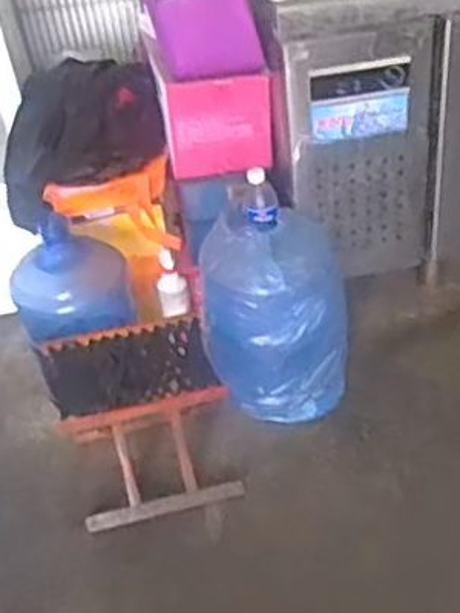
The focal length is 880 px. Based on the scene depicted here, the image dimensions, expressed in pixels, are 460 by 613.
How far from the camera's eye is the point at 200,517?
1.731 metres

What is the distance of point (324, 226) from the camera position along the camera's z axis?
1.956m

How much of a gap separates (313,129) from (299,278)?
0.307m

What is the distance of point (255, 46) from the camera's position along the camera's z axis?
183.9cm

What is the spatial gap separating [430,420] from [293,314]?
0.402 meters

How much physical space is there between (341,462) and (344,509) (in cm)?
13.0

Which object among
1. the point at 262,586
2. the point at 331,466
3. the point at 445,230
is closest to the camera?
the point at 262,586

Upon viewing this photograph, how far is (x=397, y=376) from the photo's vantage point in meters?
1.946

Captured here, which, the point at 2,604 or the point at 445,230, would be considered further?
the point at 445,230

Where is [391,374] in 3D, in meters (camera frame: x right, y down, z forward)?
(0.366, 0.155, 1.950)

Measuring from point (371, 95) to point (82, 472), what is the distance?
0.961 m

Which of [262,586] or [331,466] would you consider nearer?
[262,586]

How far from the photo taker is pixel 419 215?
194.7 centimetres

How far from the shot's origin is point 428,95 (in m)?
1.780

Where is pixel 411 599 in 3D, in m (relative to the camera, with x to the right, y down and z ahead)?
(0.325, 0.528, 1.515)

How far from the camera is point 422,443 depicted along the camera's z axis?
183.3 centimetres

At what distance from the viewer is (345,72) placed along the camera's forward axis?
173.5 centimetres

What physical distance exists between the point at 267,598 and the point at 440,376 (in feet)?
2.147

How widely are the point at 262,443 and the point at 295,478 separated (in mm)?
122

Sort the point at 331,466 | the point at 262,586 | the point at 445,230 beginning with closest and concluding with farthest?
the point at 262,586
the point at 331,466
the point at 445,230

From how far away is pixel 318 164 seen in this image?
186.1 cm

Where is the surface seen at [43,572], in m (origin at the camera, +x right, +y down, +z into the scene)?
(-0.349, 0.506, 1.679)

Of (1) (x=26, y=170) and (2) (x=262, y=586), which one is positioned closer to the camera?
(2) (x=262, y=586)
